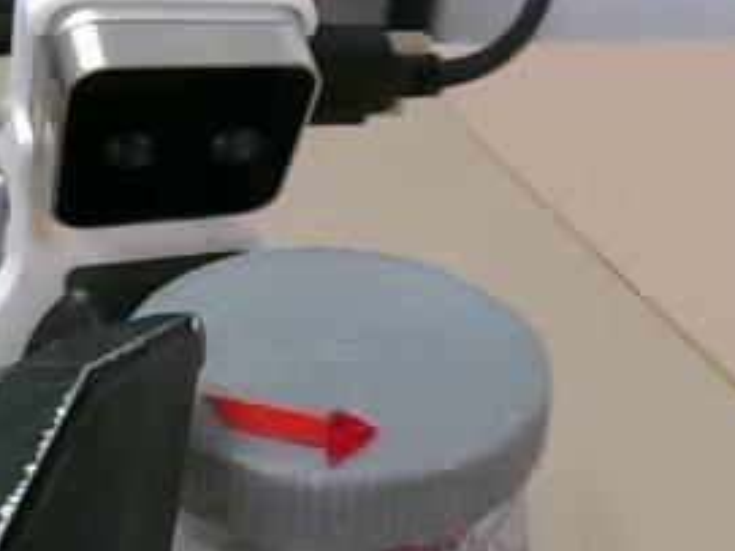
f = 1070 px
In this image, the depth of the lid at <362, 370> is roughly five inches.
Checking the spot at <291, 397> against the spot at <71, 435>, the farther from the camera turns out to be the spot at <291, 397>.
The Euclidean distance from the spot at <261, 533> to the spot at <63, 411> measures two inches.
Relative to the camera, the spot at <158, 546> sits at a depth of four inches.
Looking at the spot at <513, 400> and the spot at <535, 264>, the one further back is the spot at <535, 264>.
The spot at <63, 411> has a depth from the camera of three inches.
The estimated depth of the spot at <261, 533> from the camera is five inches.
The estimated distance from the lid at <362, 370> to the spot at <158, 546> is two inches.
